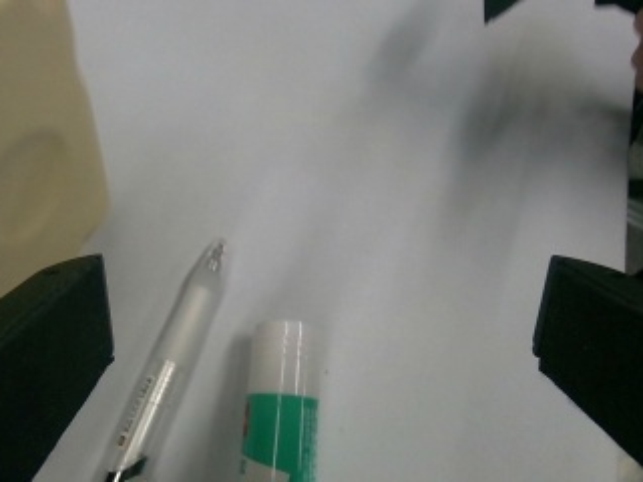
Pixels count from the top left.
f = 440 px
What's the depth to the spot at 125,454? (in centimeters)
About 13.6 centimeters from the camera.

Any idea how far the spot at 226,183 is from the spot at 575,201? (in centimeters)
Best guess: 20.3 centimeters.

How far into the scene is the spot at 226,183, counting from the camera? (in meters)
That's 0.202 meters.

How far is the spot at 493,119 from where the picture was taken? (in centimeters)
The spot at 493,119 sits about 27.8 centimeters away.

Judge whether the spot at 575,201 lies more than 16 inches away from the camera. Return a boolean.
false

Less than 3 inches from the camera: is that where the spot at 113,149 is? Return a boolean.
false

